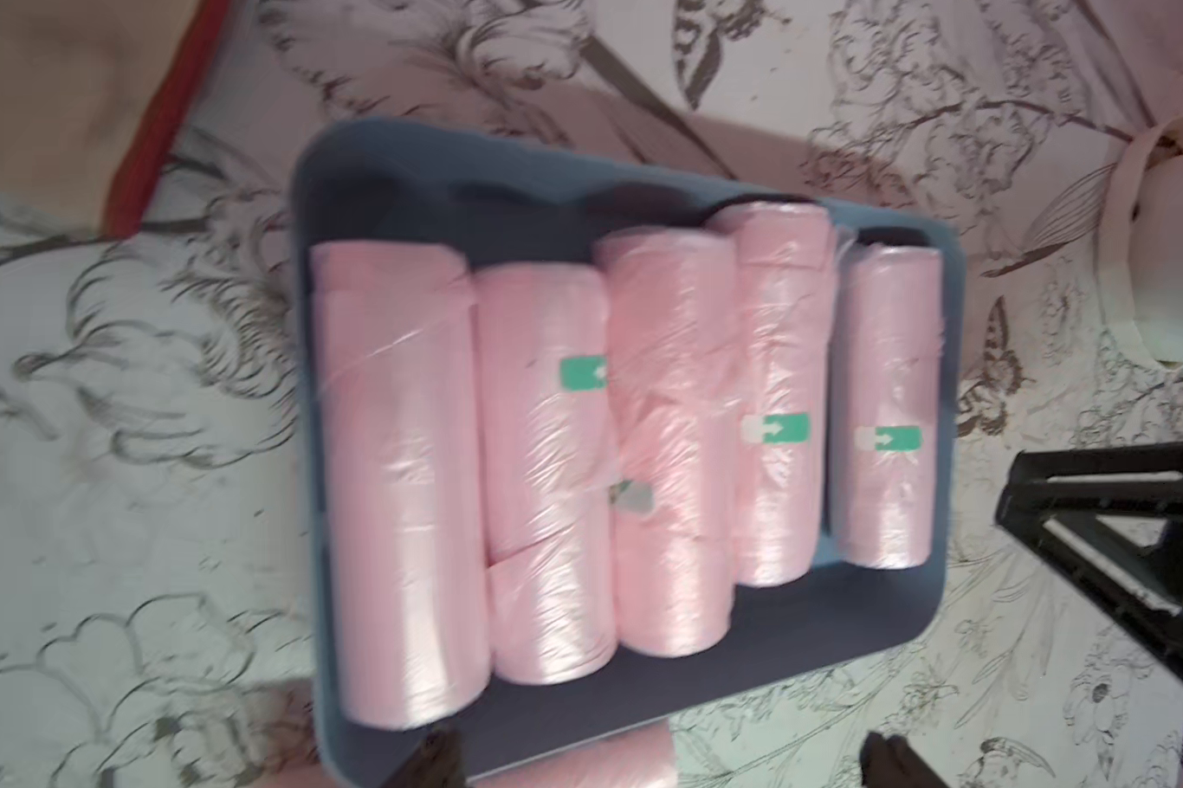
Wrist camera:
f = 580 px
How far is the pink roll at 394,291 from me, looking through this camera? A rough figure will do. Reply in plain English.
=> The estimated depth of the pink roll at 394,291 from the camera is 15 cm.
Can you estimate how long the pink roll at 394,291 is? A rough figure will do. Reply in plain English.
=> Lengthwise, the pink roll at 394,291 comes in at around 13 cm.
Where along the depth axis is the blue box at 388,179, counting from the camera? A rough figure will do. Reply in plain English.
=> From the viewpoint of this photo, the blue box at 388,179 is 18 cm away.
